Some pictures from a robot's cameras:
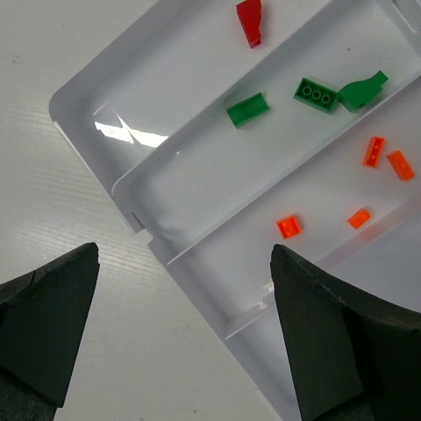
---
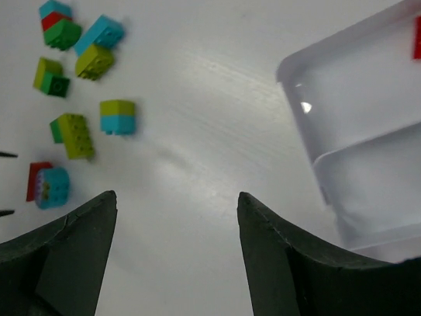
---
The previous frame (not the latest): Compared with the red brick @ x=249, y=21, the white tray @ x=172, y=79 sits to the left in the photo.
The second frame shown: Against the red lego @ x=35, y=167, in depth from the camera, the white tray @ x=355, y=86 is closer.
